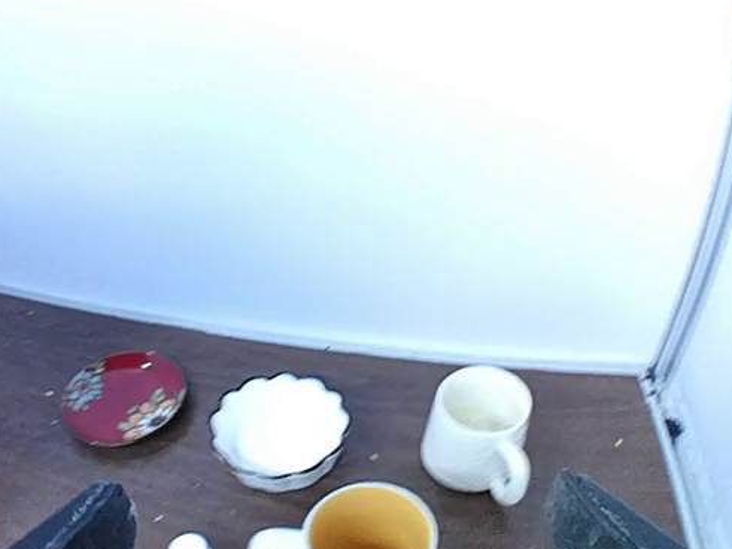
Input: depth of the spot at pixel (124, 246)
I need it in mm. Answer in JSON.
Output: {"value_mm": 670}
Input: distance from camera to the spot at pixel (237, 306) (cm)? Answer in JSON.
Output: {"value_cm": 68.4}
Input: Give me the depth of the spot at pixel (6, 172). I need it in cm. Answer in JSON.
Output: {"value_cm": 64.5}
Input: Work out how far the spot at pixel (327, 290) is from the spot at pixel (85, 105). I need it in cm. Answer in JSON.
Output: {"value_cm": 40.8}
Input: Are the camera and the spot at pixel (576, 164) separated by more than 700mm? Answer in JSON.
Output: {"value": false}
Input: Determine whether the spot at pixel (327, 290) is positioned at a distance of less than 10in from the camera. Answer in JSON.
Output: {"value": false}
